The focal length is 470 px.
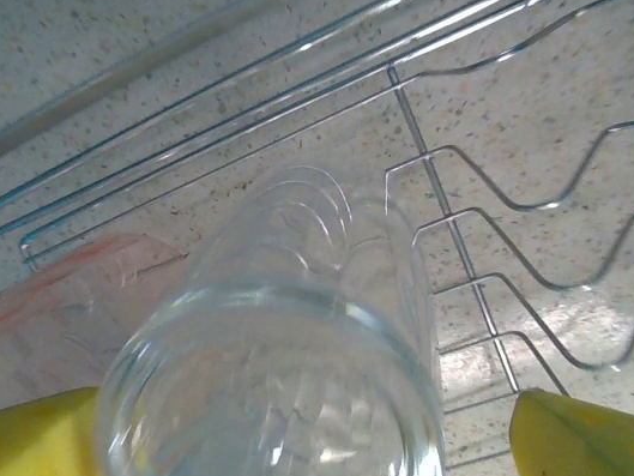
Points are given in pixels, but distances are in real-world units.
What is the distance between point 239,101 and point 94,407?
17.2 cm

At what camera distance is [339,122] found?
0.226 m

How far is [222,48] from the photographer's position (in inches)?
8.71

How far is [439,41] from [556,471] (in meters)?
0.189

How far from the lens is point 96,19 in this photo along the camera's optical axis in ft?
0.727

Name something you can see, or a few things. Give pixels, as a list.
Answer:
- red-pink cup (78, 299)
- clear cup (282, 413)

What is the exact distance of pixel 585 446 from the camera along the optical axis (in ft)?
0.228

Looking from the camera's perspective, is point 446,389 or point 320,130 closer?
point 320,130

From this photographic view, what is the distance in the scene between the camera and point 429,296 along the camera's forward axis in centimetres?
24.0

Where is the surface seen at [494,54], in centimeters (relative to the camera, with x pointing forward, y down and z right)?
(21.5, -8.4, 8.1)

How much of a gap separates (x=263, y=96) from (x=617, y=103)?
0.164 meters

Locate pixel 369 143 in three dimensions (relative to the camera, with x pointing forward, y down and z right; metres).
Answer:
(0.227, -0.046, 0.025)

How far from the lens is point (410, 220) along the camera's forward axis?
0.234m

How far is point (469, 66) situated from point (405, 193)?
65mm

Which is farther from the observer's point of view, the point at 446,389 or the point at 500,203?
the point at 446,389

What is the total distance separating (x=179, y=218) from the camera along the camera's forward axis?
0.791 feet

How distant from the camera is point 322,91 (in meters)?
0.223
